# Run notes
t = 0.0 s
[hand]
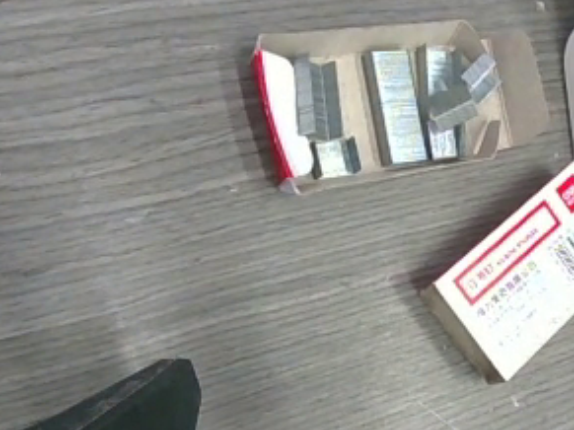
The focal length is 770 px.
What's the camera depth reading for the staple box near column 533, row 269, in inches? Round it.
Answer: Roughly 9 in.
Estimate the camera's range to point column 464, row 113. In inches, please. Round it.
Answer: Roughly 9 in.
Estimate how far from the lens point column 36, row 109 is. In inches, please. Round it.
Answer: Roughly 8 in.
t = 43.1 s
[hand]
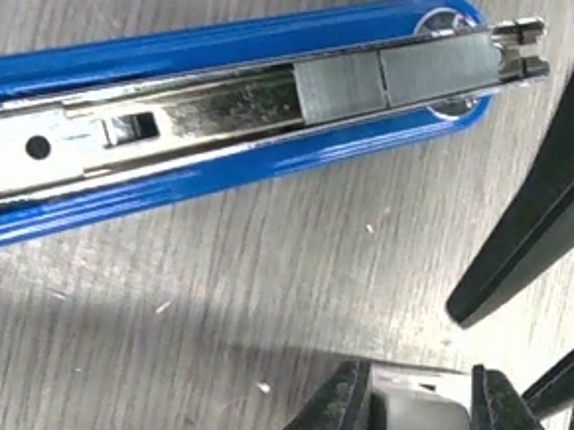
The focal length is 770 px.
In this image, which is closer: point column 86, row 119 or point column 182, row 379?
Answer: Point column 86, row 119.
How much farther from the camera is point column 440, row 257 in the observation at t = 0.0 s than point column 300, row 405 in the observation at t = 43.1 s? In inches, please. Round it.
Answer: 2 in.
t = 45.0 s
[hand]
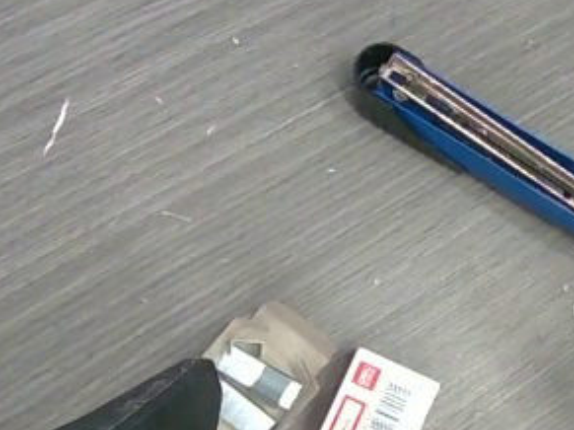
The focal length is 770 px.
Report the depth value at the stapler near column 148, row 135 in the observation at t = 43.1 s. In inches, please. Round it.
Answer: Roughly 6 in.
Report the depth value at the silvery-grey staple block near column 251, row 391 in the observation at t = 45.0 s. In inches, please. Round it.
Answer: Roughly 13 in.
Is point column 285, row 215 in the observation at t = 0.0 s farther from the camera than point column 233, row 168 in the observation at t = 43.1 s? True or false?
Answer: True.
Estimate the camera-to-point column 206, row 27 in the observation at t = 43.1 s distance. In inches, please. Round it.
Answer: Roughly 7 in.
